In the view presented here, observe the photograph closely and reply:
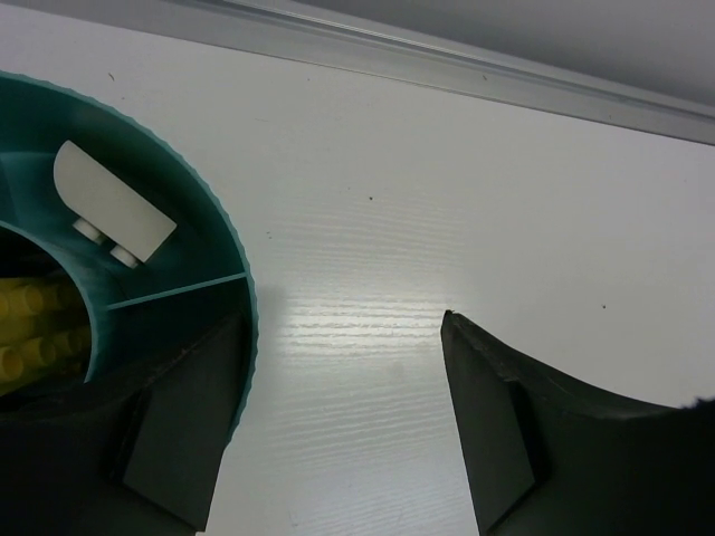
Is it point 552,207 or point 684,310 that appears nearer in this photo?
point 552,207

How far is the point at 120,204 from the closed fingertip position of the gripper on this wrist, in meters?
0.094

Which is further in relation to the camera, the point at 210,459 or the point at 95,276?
the point at 95,276

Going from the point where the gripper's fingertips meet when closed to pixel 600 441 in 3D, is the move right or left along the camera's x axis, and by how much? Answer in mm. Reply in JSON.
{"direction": "right", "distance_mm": 36}

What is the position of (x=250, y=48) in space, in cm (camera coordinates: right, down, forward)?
(-6.4, -12.7, 25.2)

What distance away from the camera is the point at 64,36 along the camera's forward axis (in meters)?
0.209

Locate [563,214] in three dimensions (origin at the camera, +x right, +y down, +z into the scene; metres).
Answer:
(0.155, -0.041, 0.335)

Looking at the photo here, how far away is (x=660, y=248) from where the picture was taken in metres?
0.381

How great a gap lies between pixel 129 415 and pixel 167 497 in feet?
0.087

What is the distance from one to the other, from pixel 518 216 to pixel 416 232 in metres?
0.088

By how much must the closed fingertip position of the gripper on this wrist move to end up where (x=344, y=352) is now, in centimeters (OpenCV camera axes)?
(-0.3, 3.1, 10.7)

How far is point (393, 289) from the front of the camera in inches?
10.72

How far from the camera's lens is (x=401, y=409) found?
26.9 centimetres

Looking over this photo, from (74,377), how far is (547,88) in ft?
1.219

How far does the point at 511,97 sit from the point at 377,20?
11.8cm

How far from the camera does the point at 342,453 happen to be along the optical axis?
252mm

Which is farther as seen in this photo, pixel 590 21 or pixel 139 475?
pixel 590 21

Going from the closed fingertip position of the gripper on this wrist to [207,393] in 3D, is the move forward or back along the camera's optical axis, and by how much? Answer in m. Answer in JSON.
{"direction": "back", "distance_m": 0.035}

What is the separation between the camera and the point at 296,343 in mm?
246

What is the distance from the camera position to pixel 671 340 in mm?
379

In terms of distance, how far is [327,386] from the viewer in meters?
0.251

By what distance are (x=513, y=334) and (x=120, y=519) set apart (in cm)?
27.7

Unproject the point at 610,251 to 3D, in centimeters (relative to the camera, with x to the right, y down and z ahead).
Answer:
(20.3, -1.4, 35.4)

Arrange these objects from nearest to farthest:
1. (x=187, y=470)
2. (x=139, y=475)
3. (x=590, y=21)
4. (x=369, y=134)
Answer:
(x=139, y=475), (x=187, y=470), (x=369, y=134), (x=590, y=21)

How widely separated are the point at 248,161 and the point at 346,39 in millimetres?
111

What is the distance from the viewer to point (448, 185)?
294mm

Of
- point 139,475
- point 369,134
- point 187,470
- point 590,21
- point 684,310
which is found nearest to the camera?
point 139,475
